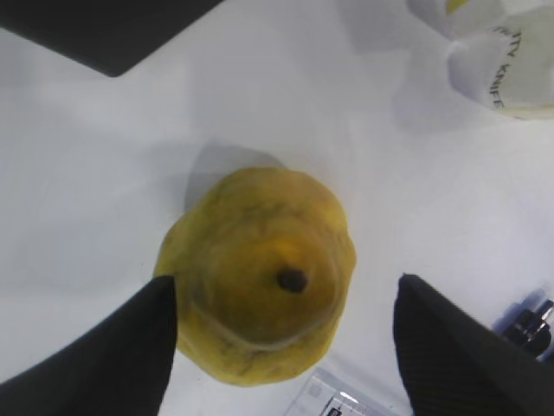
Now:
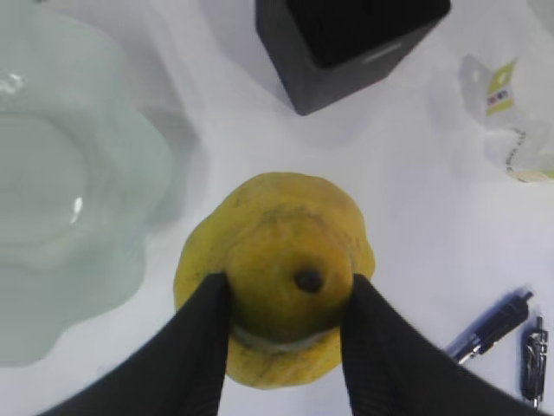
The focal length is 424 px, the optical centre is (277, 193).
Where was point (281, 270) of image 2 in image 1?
moved
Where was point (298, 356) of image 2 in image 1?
moved
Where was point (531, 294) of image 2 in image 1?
[550, 304]
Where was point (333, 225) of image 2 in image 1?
moved
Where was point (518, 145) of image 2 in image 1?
[510, 57]
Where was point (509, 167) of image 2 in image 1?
[497, 101]
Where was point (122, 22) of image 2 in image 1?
out of view
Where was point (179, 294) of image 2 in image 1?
moved
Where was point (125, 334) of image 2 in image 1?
out of view
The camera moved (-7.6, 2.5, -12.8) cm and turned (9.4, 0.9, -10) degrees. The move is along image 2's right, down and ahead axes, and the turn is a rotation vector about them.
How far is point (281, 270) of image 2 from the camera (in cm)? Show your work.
Same point in image 1: it moved, so can't triangulate
Estimated depth ≈ 9.9 cm
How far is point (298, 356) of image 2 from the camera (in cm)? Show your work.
Same point in image 1: it moved, so can't triangulate
Estimated depth ≈ 12.4 cm
